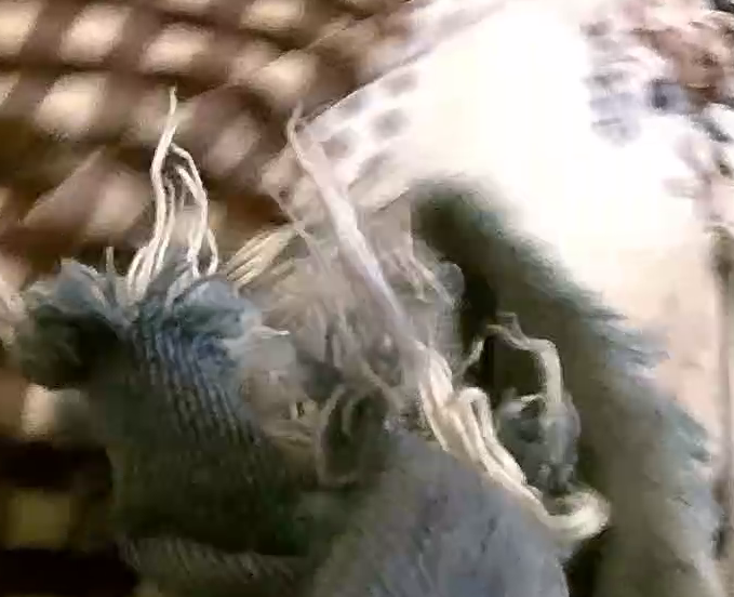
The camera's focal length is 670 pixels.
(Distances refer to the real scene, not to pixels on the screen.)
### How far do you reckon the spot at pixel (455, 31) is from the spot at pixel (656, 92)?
8.3 inches.

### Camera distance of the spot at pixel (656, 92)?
17.8 inches.

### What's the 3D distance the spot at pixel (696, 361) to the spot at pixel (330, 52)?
12.9 inches.

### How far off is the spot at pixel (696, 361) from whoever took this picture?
16.9 inches.

